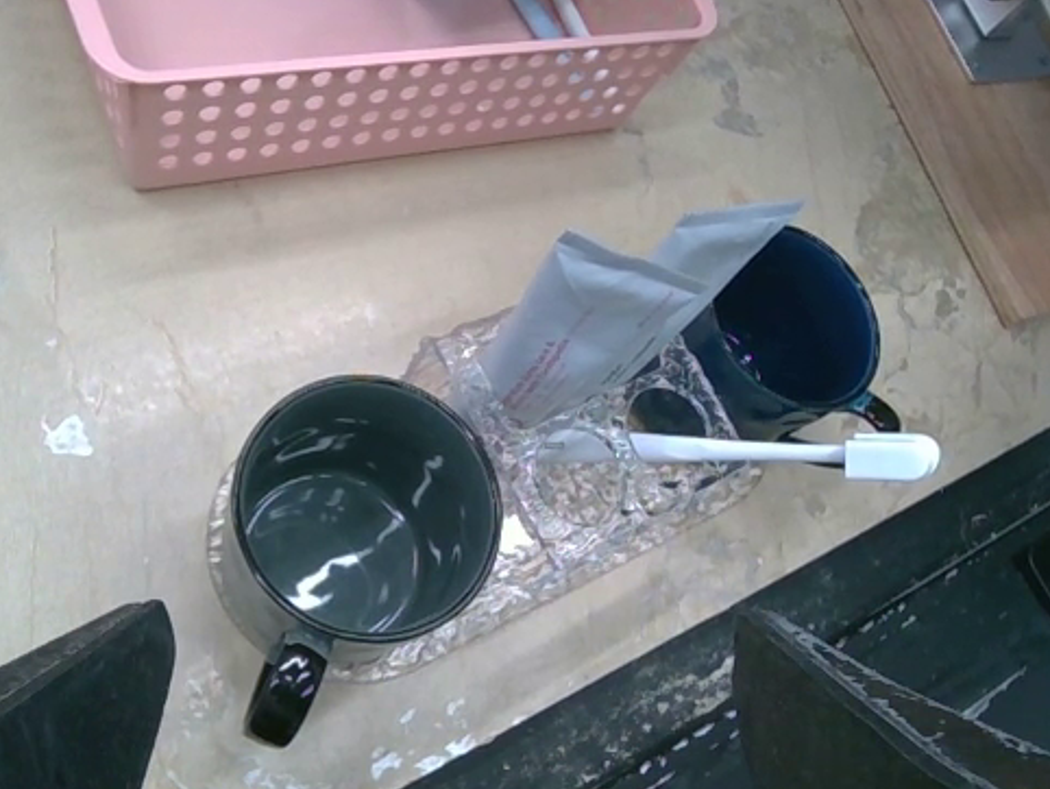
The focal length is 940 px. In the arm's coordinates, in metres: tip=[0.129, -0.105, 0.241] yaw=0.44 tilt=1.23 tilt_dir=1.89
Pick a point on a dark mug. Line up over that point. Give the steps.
Dark mug: pixel (780, 338)
Where the gripper would land: (299, 727)
Error right in the image ≈ 0.224 m
Error up in the image ≈ 0.197 m
Image right, in the arm's axes = (cos(yaw), sin(yaw)) = (cos(0.44), sin(0.44)) = (0.905, 0.426)
Image up, in the arm's axes = (-sin(yaw), cos(yaw)) = (-0.426, 0.905)
Move = error right · image right + error up · image up = 0.224 · (0.905, 0.426) + 0.197 · (-0.426, 0.905) = (0.119, 0.274) m
New position = tip + move = (0.129, -0.105) + (0.119, 0.274) = (0.248, 0.169) m
Length of the move = √(0.119² + 0.274²) = 0.299 m
Lined up before moving (within 0.02 m)? 0.299 ≥ 0.02, so no
